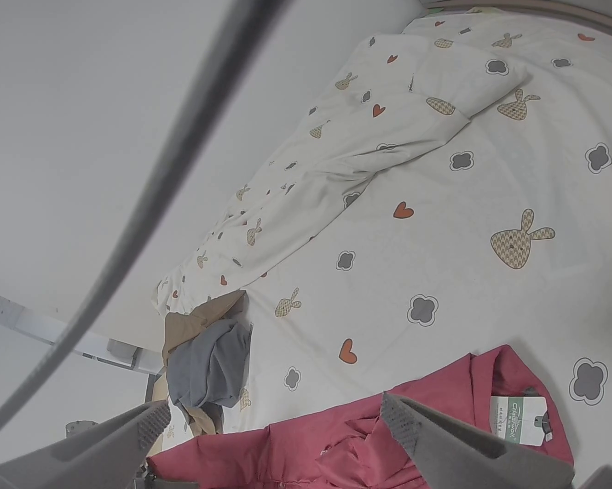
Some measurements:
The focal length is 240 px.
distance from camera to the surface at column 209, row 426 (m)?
0.496 m.

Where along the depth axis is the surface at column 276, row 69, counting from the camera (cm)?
80.2 cm.

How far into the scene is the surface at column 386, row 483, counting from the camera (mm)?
201 mm.

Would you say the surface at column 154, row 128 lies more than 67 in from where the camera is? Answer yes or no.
No.

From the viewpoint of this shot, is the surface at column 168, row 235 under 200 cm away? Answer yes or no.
Yes.

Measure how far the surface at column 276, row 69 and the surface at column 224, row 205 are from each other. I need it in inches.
24.7 in.

